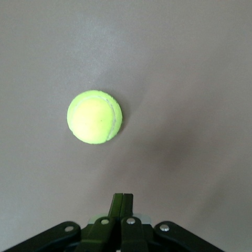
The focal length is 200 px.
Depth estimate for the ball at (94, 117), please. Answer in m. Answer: 0.228
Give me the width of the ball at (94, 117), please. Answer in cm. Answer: 6.5
